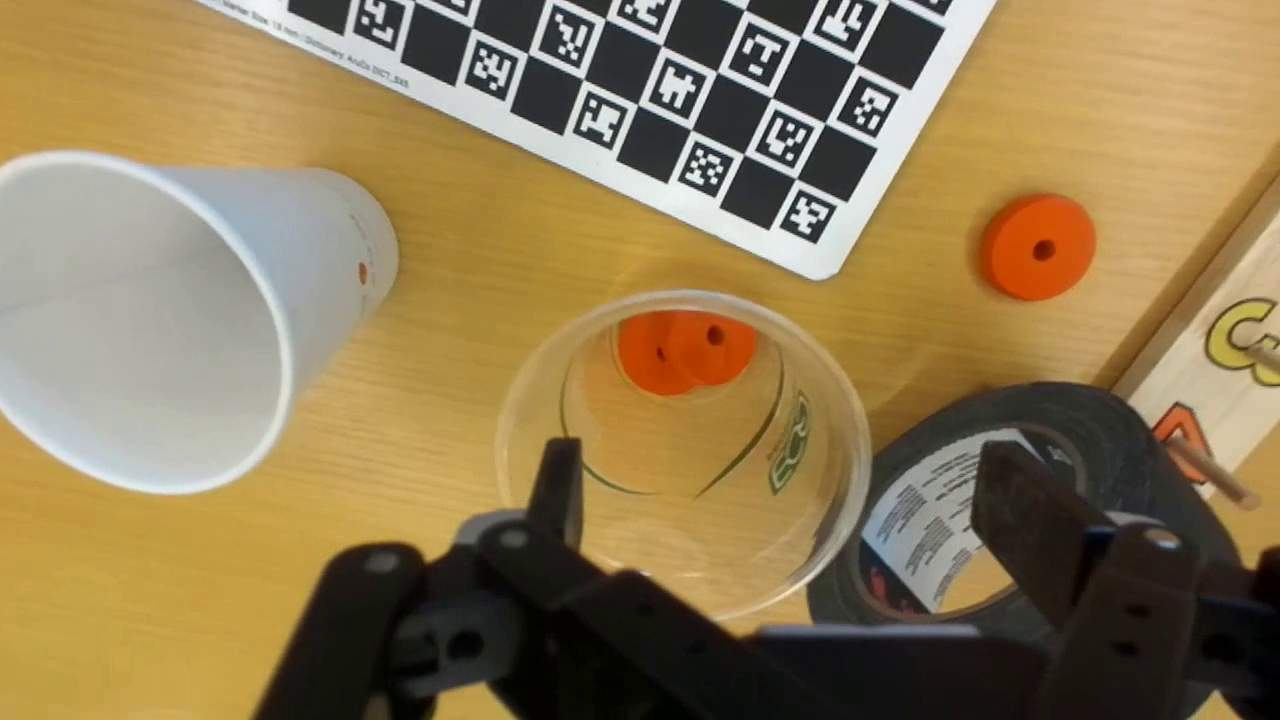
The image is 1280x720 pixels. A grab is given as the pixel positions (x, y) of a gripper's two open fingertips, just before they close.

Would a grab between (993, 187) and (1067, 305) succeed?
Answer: No

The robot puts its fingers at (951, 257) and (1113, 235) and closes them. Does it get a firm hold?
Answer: Yes

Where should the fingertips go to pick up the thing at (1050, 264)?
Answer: [[963, 244], [1101, 250]]

